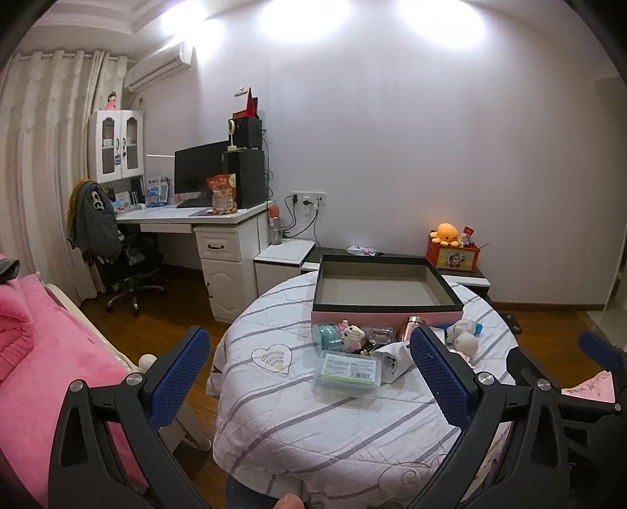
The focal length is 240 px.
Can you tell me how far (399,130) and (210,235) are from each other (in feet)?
4.416

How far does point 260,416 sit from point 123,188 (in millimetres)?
2594

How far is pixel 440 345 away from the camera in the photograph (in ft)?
0.275

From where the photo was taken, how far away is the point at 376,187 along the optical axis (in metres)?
1.509

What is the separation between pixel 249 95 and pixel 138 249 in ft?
4.613

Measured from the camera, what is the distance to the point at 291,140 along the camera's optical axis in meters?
1.527

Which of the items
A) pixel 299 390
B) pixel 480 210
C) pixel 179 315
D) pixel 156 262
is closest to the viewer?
pixel 299 390

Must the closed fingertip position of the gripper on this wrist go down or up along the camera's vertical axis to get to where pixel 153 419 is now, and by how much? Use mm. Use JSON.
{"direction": "down", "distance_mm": 19}

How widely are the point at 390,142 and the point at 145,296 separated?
2289 mm

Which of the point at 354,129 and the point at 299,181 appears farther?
the point at 299,181

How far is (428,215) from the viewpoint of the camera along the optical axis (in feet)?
4.864

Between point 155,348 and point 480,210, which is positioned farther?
point 480,210

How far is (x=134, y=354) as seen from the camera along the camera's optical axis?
3.772 feet

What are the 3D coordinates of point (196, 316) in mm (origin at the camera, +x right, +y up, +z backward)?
(-813, -424, -1588)

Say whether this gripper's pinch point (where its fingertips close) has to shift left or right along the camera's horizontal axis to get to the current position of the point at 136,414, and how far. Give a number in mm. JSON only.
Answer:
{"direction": "left", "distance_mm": 50}

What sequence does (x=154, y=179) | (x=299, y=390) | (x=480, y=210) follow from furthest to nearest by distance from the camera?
1. (x=154, y=179)
2. (x=480, y=210)
3. (x=299, y=390)

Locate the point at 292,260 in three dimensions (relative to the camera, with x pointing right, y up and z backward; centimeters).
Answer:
(-9.4, -1.1, -146.0)

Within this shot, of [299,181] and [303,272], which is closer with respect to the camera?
[303,272]

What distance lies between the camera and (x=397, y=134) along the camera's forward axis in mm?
1345

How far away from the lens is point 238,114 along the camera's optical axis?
129.2 centimetres

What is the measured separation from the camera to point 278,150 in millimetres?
1573

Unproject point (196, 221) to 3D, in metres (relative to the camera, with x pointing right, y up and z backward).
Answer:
(-0.652, 0.215, -1.291)

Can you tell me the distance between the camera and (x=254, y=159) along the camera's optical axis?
1424 mm

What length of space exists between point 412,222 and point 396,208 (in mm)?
148

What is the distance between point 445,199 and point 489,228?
0.427 metres

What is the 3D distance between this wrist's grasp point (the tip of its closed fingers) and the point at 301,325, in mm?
316

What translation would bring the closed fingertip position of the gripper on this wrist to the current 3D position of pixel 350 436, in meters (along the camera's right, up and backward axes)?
(0.049, -0.174, -0.092)
